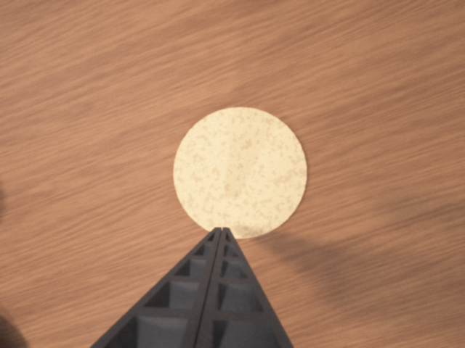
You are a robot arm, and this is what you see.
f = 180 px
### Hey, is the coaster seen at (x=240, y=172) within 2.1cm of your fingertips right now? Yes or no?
No.

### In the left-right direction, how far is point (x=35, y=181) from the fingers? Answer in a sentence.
That's 15.1cm to the left.

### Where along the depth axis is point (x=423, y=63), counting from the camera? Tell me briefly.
About 13.4cm.

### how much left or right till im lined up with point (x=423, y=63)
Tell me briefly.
About 14.5cm to the right, I think.

